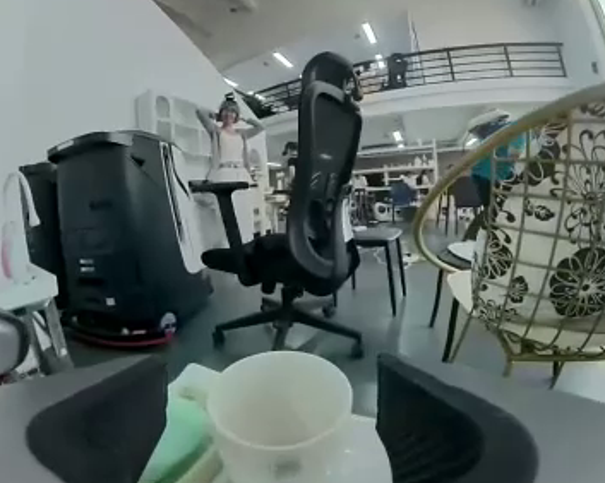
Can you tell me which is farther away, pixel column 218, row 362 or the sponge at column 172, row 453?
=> pixel column 218, row 362
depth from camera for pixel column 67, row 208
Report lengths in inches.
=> 37.2
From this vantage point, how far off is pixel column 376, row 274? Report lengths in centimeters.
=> 208.0
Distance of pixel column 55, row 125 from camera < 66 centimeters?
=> No
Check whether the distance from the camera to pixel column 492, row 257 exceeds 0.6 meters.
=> No
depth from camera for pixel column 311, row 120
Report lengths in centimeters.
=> 70.2
